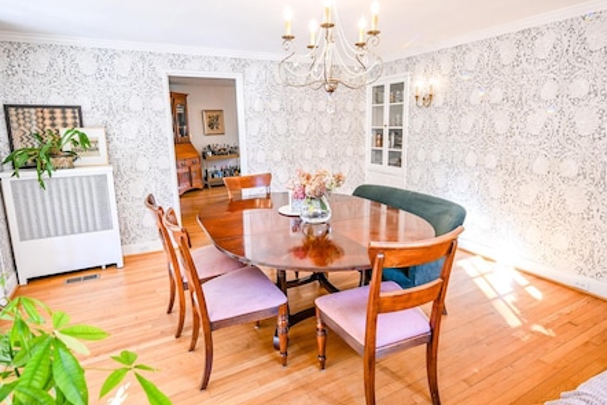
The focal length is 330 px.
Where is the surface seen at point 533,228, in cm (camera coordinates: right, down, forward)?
(217, 24, 316)

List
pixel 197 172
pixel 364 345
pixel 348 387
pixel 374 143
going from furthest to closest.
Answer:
pixel 197 172 > pixel 374 143 > pixel 348 387 > pixel 364 345

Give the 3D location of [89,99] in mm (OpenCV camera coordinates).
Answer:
(-2198, -1067, 3391)

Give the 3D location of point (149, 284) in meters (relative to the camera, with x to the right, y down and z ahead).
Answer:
(-1.43, 0.75, 3.11)

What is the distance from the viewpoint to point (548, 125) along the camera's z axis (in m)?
2.93

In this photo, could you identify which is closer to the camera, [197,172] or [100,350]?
[100,350]

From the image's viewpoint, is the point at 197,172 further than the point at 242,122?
Yes

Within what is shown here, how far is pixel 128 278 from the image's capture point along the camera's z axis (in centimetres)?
326

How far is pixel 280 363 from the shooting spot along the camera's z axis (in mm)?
2081

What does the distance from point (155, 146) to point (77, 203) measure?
98 centimetres

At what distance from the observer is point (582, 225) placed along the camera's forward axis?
9.26ft

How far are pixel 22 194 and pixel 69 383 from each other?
335 centimetres

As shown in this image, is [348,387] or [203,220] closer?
[348,387]

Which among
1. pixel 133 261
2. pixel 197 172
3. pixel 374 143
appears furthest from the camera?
pixel 197 172

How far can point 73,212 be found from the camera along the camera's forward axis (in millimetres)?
3241

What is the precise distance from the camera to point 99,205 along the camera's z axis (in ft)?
10.9

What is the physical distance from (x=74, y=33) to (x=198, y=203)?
346cm

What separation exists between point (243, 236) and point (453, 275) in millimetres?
2198

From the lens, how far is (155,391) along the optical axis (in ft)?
1.67

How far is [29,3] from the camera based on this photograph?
2.35 m

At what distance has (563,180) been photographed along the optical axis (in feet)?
9.48

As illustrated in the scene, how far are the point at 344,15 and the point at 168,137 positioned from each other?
91.4 inches

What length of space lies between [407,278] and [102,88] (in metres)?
3.47
